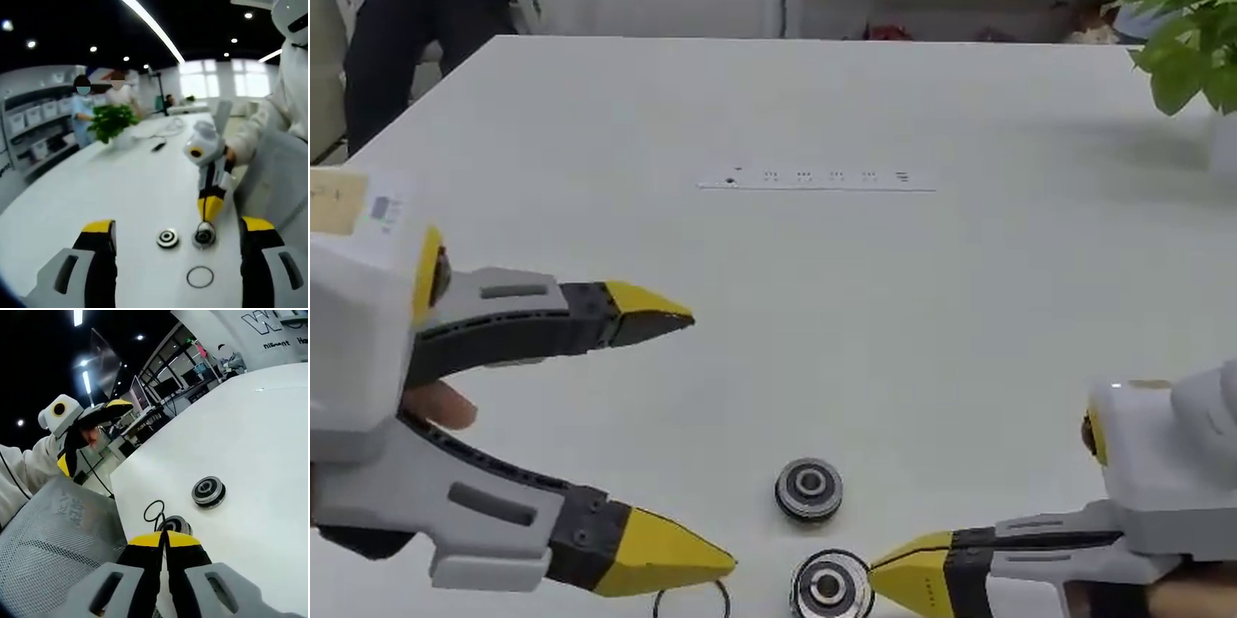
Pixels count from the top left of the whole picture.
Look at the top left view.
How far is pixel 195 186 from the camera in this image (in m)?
0.38

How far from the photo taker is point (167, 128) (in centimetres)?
119.7

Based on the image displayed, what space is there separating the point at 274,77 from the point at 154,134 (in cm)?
542.6

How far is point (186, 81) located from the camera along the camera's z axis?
4.39 metres

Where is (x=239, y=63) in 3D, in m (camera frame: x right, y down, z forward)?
(2.862, -3.335, 3.384)

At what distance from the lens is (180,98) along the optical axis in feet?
15.26

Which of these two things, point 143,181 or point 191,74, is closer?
point 143,181

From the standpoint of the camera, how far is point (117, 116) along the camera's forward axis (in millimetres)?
773

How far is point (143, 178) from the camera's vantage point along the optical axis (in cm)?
48.4

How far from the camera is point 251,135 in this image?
272mm

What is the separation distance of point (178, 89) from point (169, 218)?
16.553 feet

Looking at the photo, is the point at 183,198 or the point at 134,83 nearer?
the point at 183,198

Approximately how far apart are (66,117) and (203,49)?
4.46 meters

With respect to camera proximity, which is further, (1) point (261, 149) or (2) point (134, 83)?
(2) point (134, 83)

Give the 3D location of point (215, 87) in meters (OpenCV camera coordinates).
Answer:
(2.068, -2.379, 4.059)

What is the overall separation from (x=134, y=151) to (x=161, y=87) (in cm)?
169.0

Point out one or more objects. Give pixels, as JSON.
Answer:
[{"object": "thin black rubber ring", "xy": [199, 278]}]

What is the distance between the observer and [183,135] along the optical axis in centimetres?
88.1
